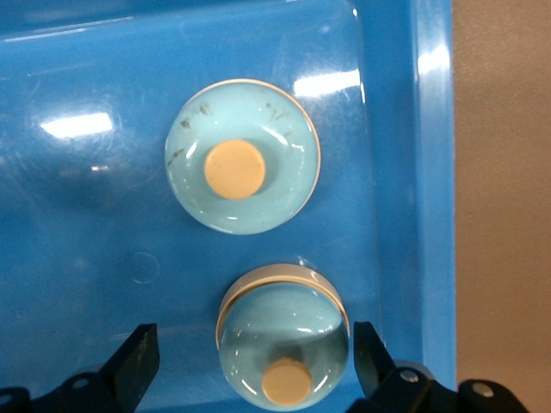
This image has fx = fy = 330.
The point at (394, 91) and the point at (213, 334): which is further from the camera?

the point at (213, 334)

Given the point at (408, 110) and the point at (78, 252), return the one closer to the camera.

the point at (408, 110)

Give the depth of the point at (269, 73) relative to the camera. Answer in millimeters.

143 millimetres

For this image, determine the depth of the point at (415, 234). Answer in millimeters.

133 millimetres

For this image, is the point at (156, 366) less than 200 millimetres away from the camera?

yes

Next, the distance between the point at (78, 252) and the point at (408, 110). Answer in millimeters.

161 millimetres

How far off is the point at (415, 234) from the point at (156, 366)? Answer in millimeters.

125 millimetres

